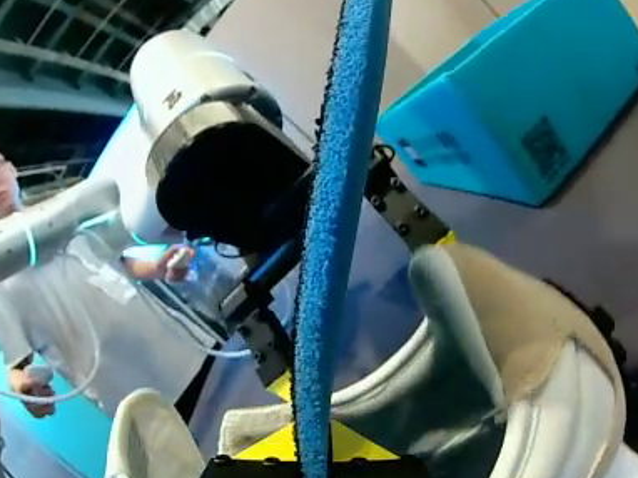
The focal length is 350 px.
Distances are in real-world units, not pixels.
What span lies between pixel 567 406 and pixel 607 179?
241mm

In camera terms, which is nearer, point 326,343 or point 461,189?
point 326,343

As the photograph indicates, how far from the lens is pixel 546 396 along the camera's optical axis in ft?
0.255

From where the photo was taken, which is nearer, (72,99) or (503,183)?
(503,183)

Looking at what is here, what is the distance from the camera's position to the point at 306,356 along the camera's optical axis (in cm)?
7.4

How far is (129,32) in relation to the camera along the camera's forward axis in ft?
15.736

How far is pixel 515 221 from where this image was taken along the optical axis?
0.954 feet

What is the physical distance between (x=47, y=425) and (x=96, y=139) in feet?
19.348

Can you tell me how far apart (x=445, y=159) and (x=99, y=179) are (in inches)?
24.94

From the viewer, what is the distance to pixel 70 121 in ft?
16.502

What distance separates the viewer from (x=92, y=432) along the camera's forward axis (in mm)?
1764

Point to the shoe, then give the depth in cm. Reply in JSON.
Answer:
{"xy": [521, 401], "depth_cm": 8.0}

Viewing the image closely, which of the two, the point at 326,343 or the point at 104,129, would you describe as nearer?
the point at 326,343

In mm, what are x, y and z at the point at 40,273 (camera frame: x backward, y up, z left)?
(-659, -52, 676)

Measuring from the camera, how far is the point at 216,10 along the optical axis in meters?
5.188

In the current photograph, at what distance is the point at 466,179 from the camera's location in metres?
0.393

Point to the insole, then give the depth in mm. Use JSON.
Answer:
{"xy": [344, 166], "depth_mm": 69}

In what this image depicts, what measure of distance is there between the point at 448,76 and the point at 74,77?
6558 millimetres

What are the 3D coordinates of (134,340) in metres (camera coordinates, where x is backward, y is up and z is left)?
(-0.742, -0.230, 0.449)
